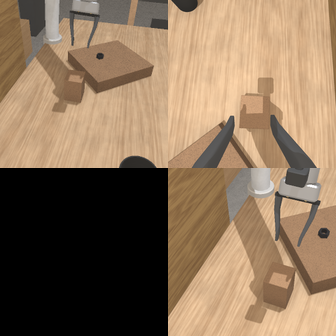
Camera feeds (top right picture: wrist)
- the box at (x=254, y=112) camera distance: 10in
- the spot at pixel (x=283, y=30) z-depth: 15in
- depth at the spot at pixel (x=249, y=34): 14in
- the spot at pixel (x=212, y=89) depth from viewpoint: 13in
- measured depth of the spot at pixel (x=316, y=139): 13in
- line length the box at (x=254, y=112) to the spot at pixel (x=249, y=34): 9in
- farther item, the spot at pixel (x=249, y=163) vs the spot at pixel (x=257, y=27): The spot at pixel (x=257, y=27)
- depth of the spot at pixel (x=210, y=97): 13in
